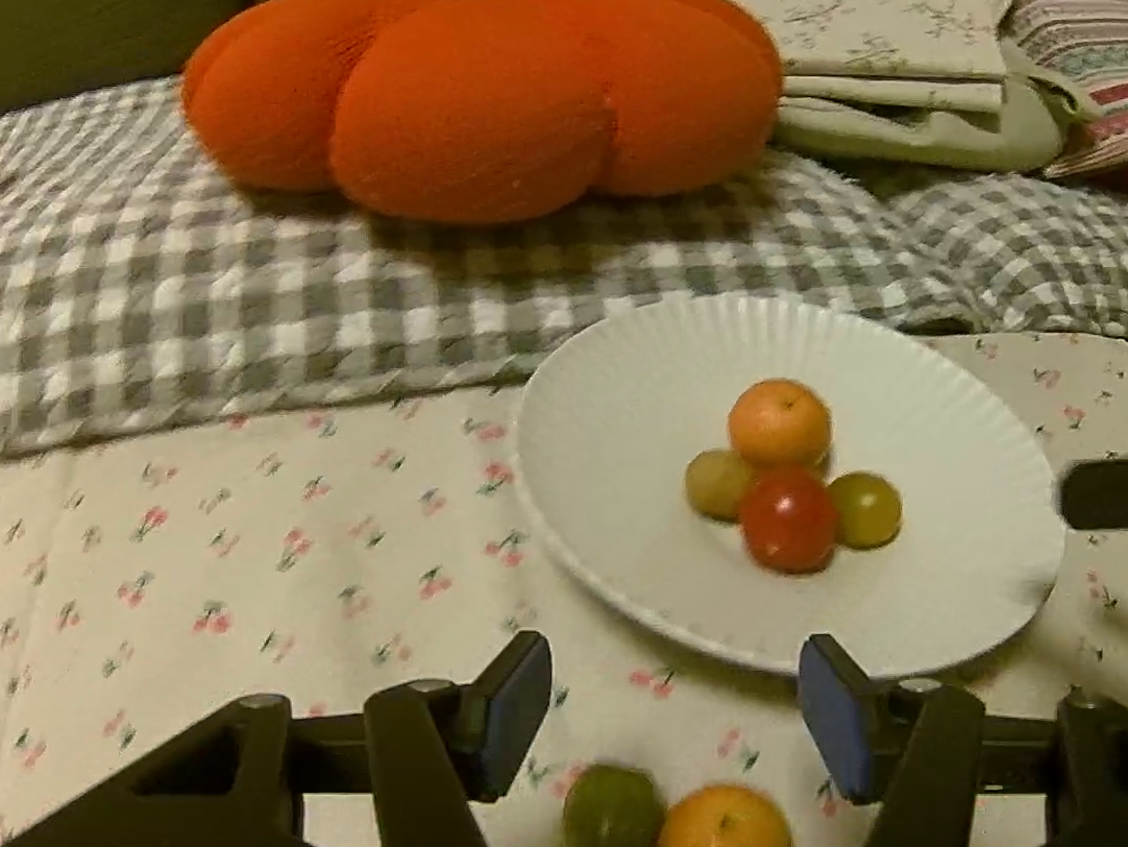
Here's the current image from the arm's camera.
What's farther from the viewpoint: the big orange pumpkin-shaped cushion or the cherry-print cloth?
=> big orange pumpkin-shaped cushion
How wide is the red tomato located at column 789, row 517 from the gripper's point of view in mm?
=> 35
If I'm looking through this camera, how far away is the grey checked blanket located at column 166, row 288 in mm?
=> 299
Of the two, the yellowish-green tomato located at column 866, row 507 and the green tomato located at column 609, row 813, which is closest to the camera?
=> green tomato
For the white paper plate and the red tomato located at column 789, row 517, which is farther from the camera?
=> white paper plate
